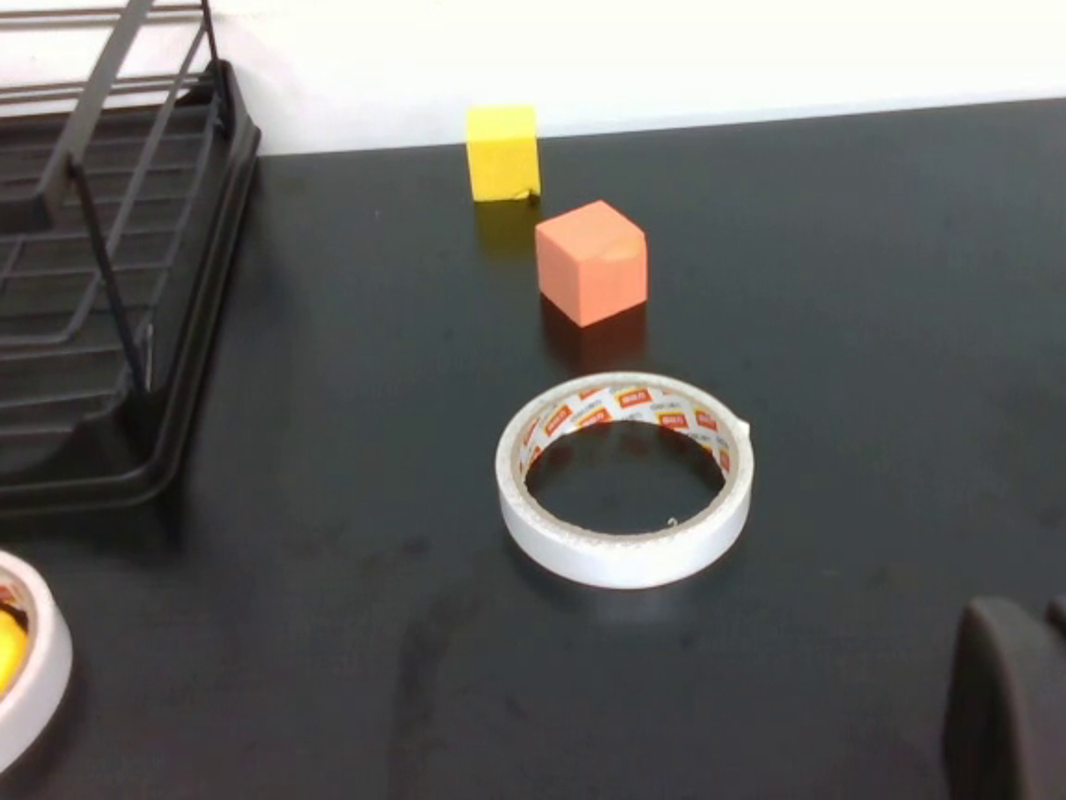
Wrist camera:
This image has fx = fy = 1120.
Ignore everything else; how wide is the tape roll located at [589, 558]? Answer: Around 8.9 centimetres, I'd say.
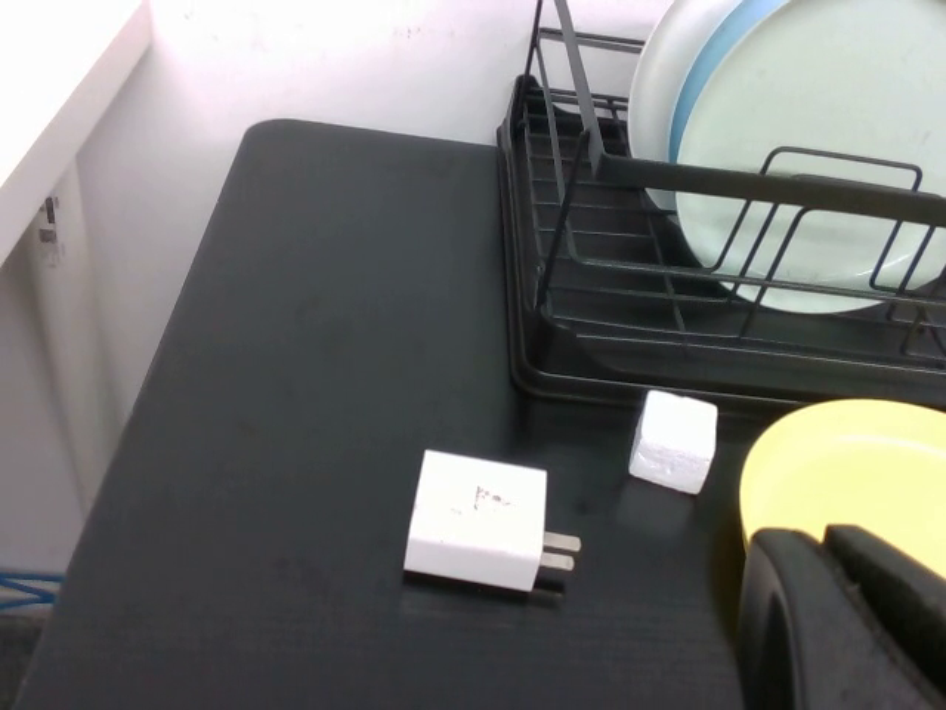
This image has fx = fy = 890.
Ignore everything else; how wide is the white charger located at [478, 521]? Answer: Around 5.1 centimetres, I'd say.
